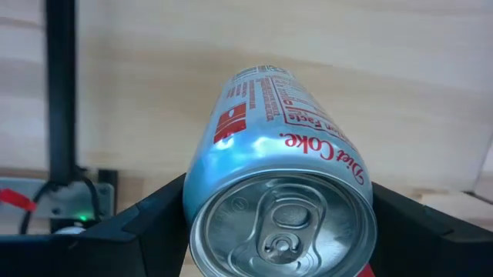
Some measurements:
Question: Work out how far the gripper fingertips are from the canned beverage at (280, 215).
A. 2.3 cm B. 3.6 cm C. 1.5 cm
Answer: B.

